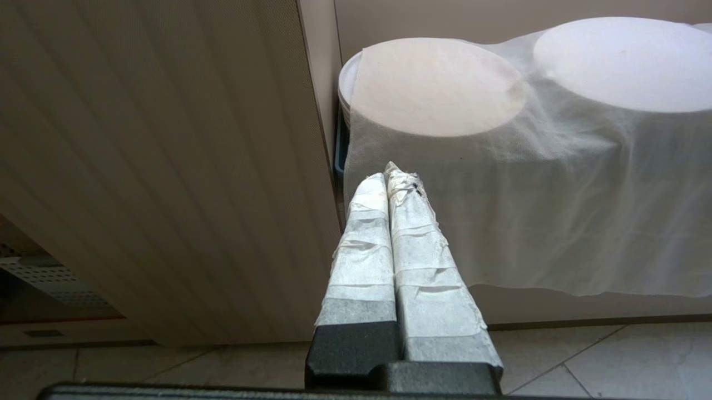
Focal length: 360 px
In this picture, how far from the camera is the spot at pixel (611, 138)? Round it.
15 inches

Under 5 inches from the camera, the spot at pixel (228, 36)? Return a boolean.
False

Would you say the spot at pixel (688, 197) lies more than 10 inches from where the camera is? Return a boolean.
True

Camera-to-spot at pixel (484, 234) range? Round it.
18 inches

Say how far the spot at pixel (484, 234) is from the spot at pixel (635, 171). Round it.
7 inches

